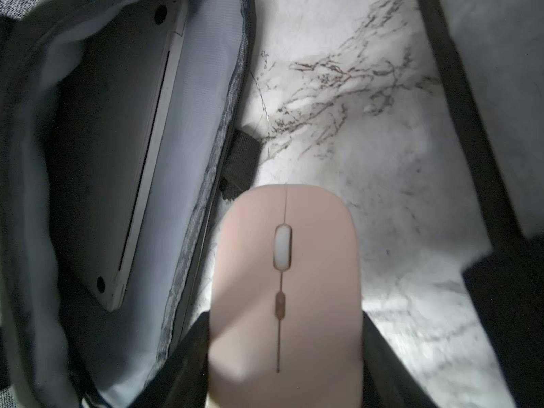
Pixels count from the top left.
Next, the distance between the marble desk near (371,141) and point (466,37). [mm] 59 millimetres
What distance separates point (218,389) from the pink mouse near (285,283)? [mm] 37 millimetres
Estimate the depth separation of the marble desk near (371,141) relative to the pink mouse near (285,283). [mm] 53 millimetres
depth check: point (310,284) vs point (189,118), which is farther Point (189,118)
Tell me how far into the scene point (218,389) sits, measured from the camera. [mm] 76 millimetres
Where along the depth axis is point (339,390), counting from the camera? [mm] 73 millimetres
